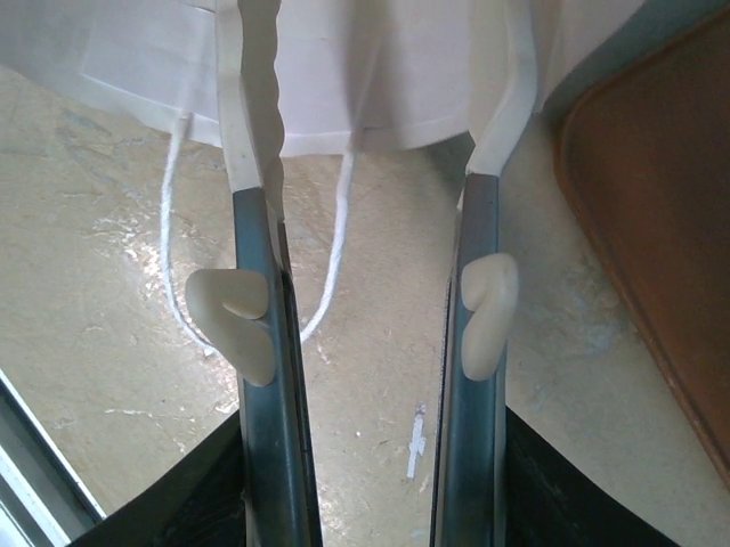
What distance along the pointing axis separates the jaws from the brown tray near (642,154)? Report lengths in centimeters. Digits only.
=> 13.7
Which way, up or down in its own camera frame, should the end effector shift to point directly at the brown tray?
=> up
Which direction and how far sideways to align the fingertips with the brown tray? Report lengths in centimeters.
=> right 12.4
